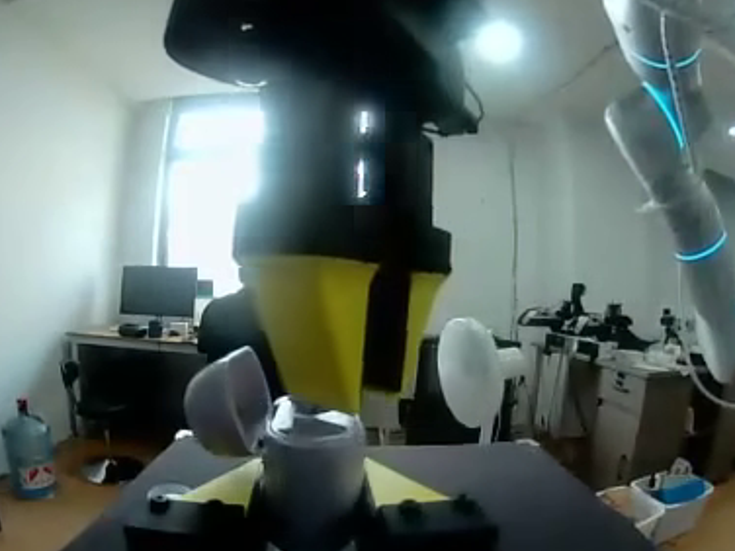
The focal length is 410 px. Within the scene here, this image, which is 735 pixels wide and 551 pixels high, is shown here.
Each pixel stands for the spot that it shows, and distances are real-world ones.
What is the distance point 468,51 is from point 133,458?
3147mm

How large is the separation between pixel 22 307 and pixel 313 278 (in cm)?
239.7

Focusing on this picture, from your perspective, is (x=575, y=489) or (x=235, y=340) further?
(x=235, y=340)

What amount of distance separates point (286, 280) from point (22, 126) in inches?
96.09

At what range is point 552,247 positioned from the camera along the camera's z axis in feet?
9.721

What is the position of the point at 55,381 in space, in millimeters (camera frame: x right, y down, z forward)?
(-1864, 621, 1896)

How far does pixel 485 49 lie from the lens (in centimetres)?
219.5

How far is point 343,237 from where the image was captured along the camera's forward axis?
0.079 meters

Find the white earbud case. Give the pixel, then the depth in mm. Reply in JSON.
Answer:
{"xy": [311, 479], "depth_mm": 84}

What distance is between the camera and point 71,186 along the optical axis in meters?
2.059

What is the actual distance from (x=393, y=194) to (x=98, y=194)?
3008mm

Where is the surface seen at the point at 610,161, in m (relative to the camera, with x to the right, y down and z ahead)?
(1.880, -0.892, 2.669)

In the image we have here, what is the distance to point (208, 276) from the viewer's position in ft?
9.514

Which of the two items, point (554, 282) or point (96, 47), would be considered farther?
point (554, 282)

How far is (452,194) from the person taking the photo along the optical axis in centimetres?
299.7

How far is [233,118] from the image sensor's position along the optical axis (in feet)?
9.617

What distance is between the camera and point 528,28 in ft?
6.193

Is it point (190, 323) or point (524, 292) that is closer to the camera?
point (190, 323)
